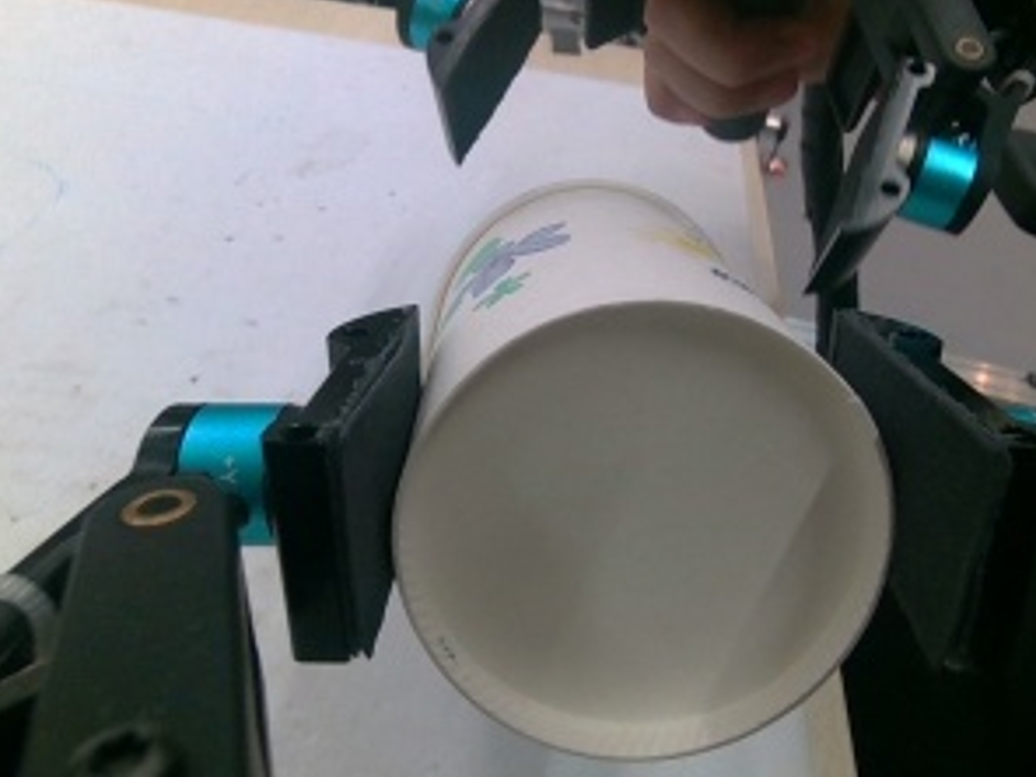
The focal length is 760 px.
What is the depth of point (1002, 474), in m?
0.070
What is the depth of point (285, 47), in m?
0.463
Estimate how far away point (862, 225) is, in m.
0.140
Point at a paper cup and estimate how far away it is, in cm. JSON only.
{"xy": [645, 495], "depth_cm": 8.2}
